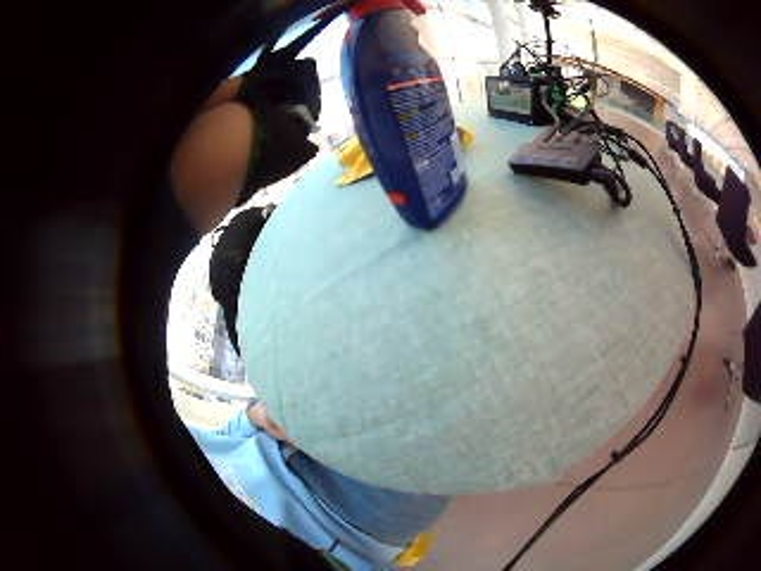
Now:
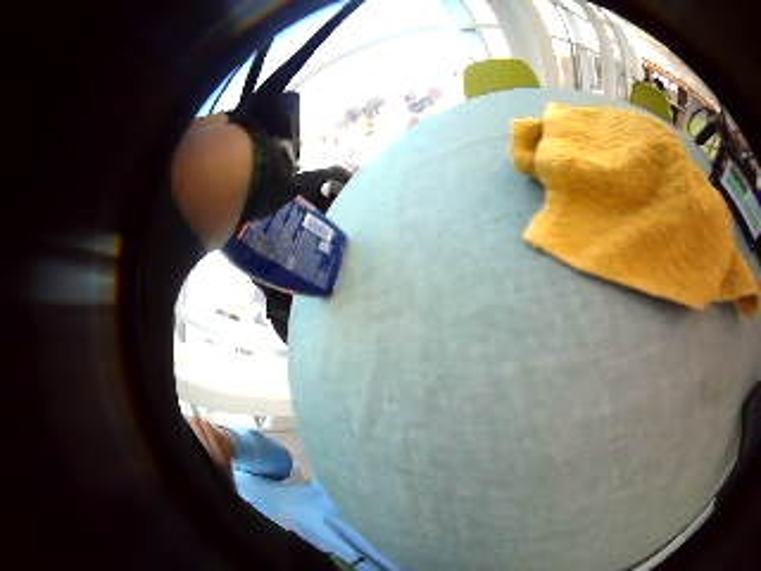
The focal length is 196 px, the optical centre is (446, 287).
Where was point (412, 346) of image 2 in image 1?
[292, 231]
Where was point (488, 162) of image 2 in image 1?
[336, 162]
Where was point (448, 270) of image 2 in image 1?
[309, 202]
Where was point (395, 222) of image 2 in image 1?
[295, 202]
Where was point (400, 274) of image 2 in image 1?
[293, 216]
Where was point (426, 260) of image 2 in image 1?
[303, 205]
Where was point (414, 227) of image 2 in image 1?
[302, 198]
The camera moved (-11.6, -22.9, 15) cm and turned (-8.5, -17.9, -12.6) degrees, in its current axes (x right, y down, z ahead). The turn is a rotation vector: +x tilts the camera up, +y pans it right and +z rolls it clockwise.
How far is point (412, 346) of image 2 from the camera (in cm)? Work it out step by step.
In image 1: (292, 231)
Lens distortion: too large to triangulate
Estimated depth ≈ 14.8 cm
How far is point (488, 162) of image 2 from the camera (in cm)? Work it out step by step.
In image 1: (336, 162)
Lens distortion: too large to triangulate
Estimated depth ≈ 18.3 cm
